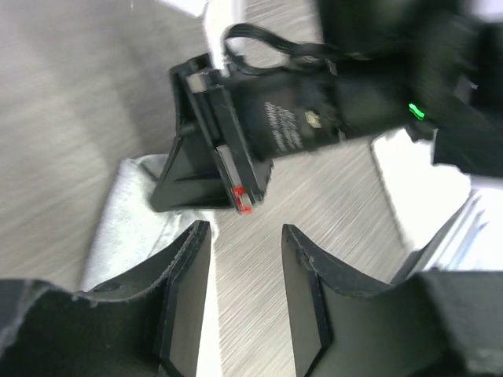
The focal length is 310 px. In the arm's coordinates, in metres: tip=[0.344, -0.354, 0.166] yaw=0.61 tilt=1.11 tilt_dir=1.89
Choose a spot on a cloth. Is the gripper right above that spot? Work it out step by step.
Cloth: pixel (131, 233)
Going straight down, the gripper lands at: (164, 233)
Error right in the picture ≈ -0.029 m
Error up in the picture ≈ -0.001 m
Picture right, in the arm's axes = (cos(yaw), sin(yaw)) = (cos(0.61), sin(0.61)) = (0.820, 0.573)
Picture up, in the arm's axes = (-sin(yaw), cos(yaw)) = (-0.573, 0.820)
Move = error right · picture right + error up · picture up = -0.029 · (0.820, 0.573) + (-0.001) · (-0.573, 0.820) = (-0.023, -0.017) m
Target = tip + move = (0.344, -0.354) + (-0.023, -0.017) = (0.321, -0.371) m
Length of the move = √((-0.023)² + (-0.017)²) = 0.029 m
Lined up (within 0.02 m)? 0.029 ≥ 0.02, so no
